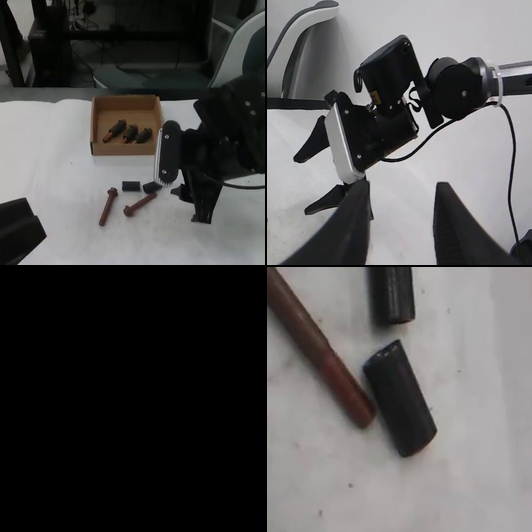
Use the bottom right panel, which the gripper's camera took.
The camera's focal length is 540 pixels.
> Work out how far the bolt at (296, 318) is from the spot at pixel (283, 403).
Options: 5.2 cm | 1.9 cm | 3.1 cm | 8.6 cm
3.1 cm
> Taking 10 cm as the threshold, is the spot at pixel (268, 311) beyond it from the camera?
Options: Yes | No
Yes
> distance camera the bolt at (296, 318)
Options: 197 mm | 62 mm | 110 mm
197 mm
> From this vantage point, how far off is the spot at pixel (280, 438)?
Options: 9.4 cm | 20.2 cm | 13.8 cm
20.2 cm
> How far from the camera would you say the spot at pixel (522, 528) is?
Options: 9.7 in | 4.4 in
9.7 in
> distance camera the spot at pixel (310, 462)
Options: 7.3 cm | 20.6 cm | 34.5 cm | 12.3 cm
20.6 cm
